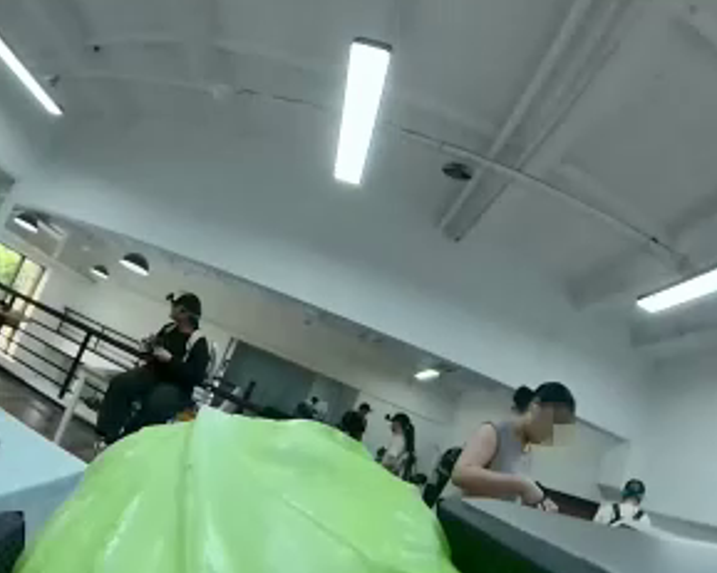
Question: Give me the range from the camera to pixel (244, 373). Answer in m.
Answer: 5.206

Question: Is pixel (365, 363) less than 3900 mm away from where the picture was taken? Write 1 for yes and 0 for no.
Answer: 0

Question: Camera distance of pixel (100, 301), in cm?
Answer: 491.3

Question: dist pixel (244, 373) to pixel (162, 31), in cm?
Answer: 439.8

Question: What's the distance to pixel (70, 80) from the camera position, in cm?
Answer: 323.1

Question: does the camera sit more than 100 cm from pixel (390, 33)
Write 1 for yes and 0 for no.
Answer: 1

